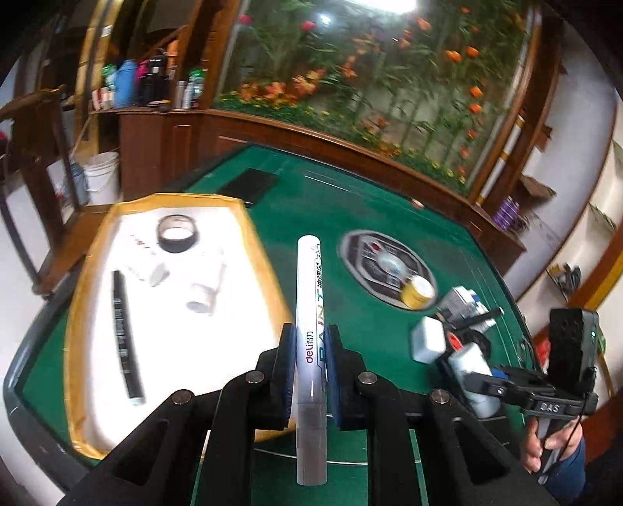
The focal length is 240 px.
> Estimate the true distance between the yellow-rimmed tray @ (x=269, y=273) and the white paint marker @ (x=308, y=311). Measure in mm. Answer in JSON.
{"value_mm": 111}
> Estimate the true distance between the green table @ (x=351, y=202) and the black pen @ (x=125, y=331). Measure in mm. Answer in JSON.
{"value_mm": 509}
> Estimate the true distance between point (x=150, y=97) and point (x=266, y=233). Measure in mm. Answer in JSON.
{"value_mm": 1557}
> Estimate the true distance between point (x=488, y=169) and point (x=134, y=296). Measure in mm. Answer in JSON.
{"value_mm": 1787}
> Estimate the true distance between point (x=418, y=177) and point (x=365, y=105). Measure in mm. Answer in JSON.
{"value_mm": 531}
